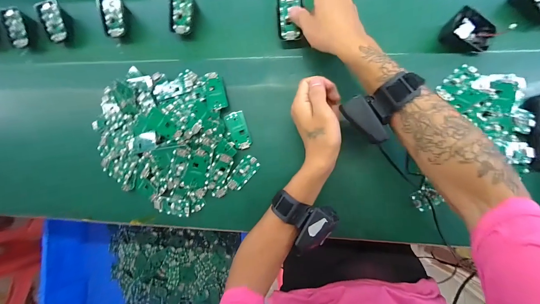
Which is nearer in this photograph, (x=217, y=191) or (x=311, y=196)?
(x=311, y=196)

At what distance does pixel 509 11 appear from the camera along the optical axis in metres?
0.371

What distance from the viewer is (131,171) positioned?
408 mm

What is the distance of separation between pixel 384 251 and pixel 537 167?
0.922 feet

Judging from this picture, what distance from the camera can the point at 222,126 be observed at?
38.8cm

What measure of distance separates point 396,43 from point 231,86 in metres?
0.750

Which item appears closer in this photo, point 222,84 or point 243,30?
point 222,84

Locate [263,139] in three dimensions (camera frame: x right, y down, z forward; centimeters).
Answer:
(-1.1, -2.2, 39.4)

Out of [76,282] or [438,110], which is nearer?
[438,110]

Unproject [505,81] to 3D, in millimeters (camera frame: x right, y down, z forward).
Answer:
(347, -104, 345)

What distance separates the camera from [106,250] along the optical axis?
0.838 meters

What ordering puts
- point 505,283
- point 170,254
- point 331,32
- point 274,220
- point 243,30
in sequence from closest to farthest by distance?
point 505,283 < point 331,32 < point 274,220 < point 170,254 < point 243,30

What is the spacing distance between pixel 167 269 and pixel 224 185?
21.02 inches

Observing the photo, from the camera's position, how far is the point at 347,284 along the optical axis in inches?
16.97

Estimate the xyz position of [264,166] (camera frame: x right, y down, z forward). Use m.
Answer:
(-0.010, 0.024, 0.394)

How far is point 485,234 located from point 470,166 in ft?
0.222

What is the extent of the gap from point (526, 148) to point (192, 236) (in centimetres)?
81.4

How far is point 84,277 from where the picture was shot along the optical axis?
79.6 cm

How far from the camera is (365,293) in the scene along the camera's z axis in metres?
0.413

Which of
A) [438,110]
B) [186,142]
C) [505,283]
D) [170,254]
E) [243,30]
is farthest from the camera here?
[243,30]

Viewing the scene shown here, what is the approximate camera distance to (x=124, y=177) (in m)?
0.409

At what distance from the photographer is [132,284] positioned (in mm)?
766

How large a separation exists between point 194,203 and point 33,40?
1.556 feet
